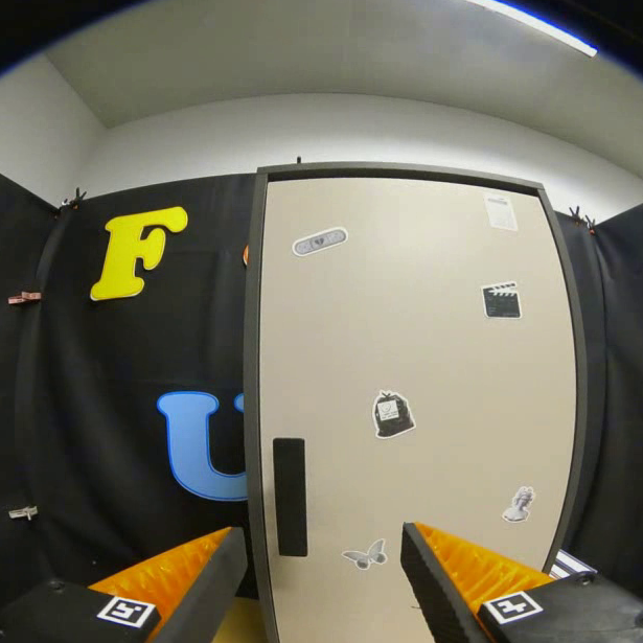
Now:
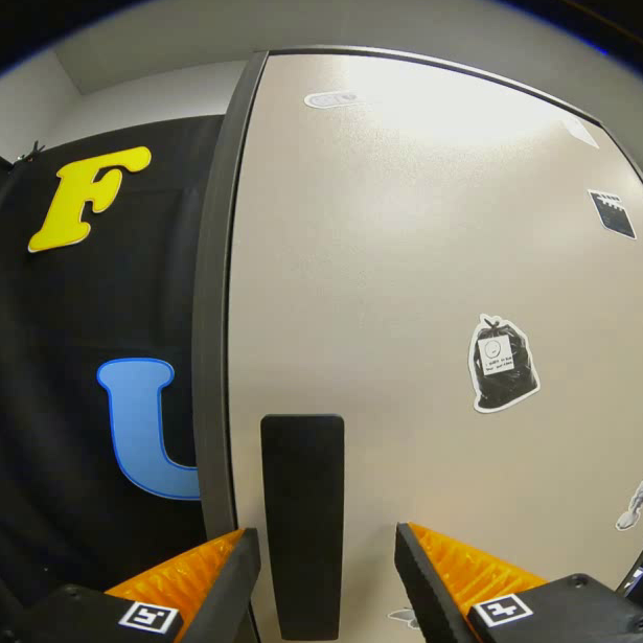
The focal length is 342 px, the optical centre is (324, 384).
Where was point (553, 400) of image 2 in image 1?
[440, 434]
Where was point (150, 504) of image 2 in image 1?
[199, 506]
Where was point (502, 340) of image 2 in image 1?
[391, 402]
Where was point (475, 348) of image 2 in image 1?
[376, 407]
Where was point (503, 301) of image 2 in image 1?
[397, 383]
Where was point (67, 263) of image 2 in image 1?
[126, 311]
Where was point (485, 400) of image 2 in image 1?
[381, 433]
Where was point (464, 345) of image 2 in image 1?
[373, 408]
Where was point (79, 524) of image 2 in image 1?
[134, 520]
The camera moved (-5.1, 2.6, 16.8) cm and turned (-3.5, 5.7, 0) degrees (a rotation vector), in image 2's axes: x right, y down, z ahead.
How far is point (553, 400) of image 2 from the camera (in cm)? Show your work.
Match in image 1: (440, 434)
Lens distortion: too large to triangulate
Depth ≈ 15.2 cm
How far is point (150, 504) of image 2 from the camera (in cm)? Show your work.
Match in image 1: (199, 506)
Lens distortion: too large to triangulate
Depth ≈ 52.7 cm
